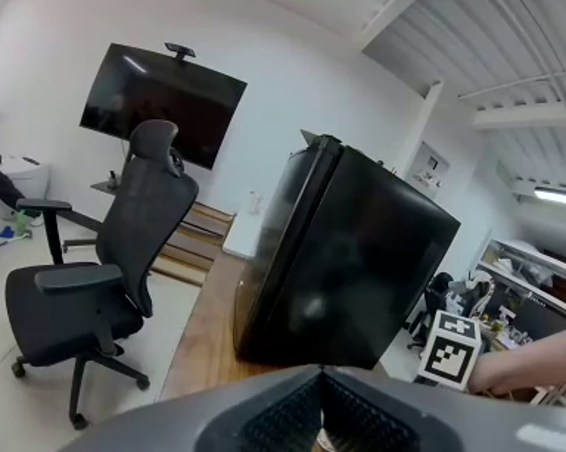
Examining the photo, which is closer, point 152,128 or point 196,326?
point 196,326

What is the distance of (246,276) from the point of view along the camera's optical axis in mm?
574

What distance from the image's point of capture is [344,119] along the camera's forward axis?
198.6cm

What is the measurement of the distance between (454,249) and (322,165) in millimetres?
2988

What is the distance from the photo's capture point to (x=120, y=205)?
89.2cm

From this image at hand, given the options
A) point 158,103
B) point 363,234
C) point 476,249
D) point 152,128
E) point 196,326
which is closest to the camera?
point 363,234

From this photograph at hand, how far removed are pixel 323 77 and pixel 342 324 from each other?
7.135 feet

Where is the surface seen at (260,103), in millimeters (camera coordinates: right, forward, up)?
(-215, 1886, 1074)

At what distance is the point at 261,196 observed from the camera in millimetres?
2036

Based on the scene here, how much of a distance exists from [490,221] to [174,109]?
154.52 inches

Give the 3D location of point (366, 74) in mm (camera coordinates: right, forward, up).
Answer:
(763, 1927, 1524)

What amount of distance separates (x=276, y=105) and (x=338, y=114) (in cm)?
56.9

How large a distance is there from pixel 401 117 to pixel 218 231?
2135 millimetres

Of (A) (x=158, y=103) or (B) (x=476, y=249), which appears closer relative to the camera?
(A) (x=158, y=103)

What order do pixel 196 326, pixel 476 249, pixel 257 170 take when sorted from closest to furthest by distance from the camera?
pixel 196 326 < pixel 257 170 < pixel 476 249

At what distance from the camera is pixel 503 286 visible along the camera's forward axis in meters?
2.260

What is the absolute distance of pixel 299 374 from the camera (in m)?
0.088

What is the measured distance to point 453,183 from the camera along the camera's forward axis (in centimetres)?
208.1

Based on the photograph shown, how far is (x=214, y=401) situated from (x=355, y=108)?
7.761ft

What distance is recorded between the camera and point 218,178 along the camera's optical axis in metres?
1.992

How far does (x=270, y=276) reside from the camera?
0.396m

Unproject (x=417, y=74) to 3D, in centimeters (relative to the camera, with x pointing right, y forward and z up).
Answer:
(138.7, 197.0, 171.9)

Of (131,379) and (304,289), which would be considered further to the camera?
(131,379)
